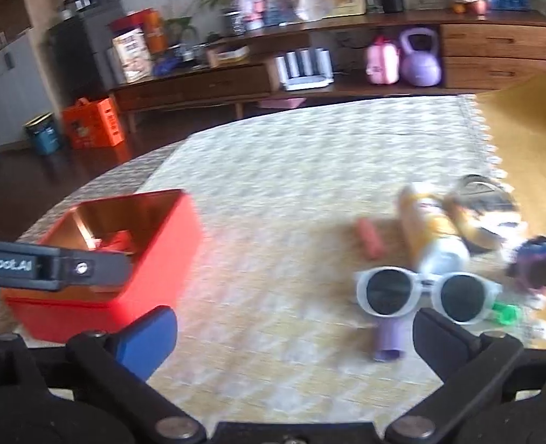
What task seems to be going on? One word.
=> Tidying
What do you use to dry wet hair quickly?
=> A hairdryer
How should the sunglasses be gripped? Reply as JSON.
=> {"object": "sunglasses", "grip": "gently by the frame", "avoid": "pressing on the lenses"}
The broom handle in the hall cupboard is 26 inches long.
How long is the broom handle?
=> 26 inches
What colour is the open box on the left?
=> The open box is red.
Okay, the purple toy @ (x=543, y=263) versus the point at (x=310, y=251): which one's closer to the camera?
=> the purple toy @ (x=543, y=263)
